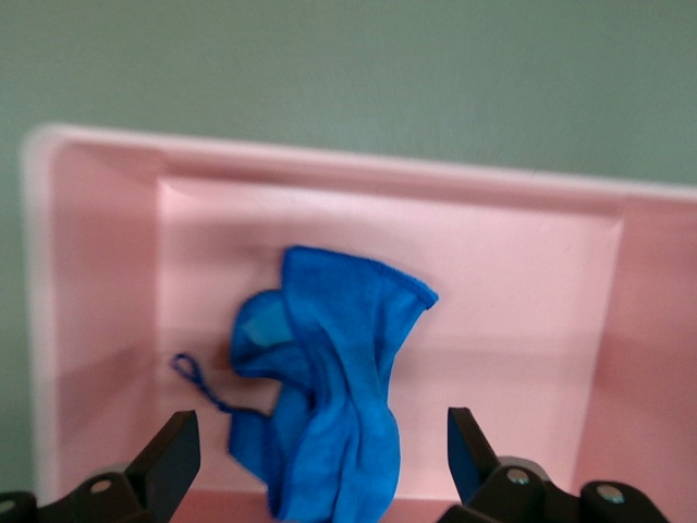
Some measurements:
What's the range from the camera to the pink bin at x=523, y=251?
27.6 centimeters
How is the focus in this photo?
Soft and slightly blurry.
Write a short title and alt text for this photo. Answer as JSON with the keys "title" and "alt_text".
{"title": "Blue Cloth in a Pink Bin", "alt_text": "A crumpled blue cloth with a small loop lies in a pink bin on a green surface, with two black gripper fingers at the bottom edge."}
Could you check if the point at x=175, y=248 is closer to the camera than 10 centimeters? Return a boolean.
false
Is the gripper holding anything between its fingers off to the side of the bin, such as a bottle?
No, there is no bottle in the gripper.
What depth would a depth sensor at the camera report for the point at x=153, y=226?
25.2 centimeters
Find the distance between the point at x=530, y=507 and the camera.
9.3 centimeters
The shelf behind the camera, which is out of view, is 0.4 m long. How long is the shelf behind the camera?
The shelf behind the camera is 0.4 m long.
